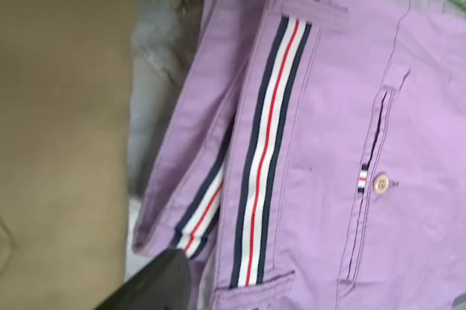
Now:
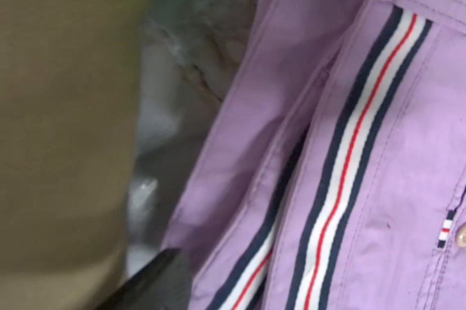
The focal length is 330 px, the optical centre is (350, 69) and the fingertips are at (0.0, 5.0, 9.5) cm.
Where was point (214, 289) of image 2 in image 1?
[186, 203]
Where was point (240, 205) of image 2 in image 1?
[199, 148]
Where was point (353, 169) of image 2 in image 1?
[275, 124]
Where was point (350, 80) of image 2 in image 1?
[262, 64]
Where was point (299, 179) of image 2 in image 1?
[236, 128]
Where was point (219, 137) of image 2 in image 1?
[181, 109]
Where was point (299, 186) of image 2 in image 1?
[237, 133]
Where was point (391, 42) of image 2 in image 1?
[285, 38]
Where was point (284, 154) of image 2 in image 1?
[227, 116]
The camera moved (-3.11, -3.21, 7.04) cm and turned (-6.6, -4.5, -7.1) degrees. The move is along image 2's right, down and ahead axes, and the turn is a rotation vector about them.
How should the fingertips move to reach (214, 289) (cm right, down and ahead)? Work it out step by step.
Same point in image 1: (186, 203)
Lens distortion: small
Without the rotation = (186, 203) rotated by (6.6, 4.5, 7.1) degrees = (210, 139)
Parallax in y = 139 − 289 = -150 px
Pixels from centre = 139 − 69 = 70 px
Depth = (focal length × move down − pixels from centre × move ahead) ÷ parallax = (330 × (-3.21) − 70 × 7.04) ÷ (-150) = (-1059.3 − 492.8) ÷ (-150) = -1552.1 ÷ (-150) = 10.3 cm
Right of the camera ≈ -4.2 cm
Down from the camera ≈ 6.4 cm
From the fingertips = (right, down, depth) − fingertips = (-4.2, 6.4, 10.3) − (0.0, 5.0, 9.5) = (-4.2, 1.4, 0.8) cm
Would closing now pinch that exact spot? maybe
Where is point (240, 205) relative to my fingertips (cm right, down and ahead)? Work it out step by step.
Same point in image 1: (199, 148)
Lens distortion: small
Without the rotation = (199, 148) rotated by (6.6, 4.5, 7.1) degrees = (226, 90)
Parallax in y = 90 − 205 = -115 px
Pixels from centre = 90 − 69 = 21 px
Depth = (focal length × move down − pixels from centre × move ahead) ÷ parallax = (330 × (-3.21) − 21 × 7.04) ÷ (-115) = (-1059.3 − 147.84) ÷ (-115) = -1207.14 ÷ (-115) = 10.5 cm
Right of the camera ≈ -3.5 cm
Down from the camera ≈ 4.1 cm
From the fingertips = (right, down, depth) − fingertips = (-3.5, 4.1, 10.5) − (0.0, 5.0, 9.5) = (-3.5, -0.9, 1.0) cm
Would closing now pinch that exact spot? maybe
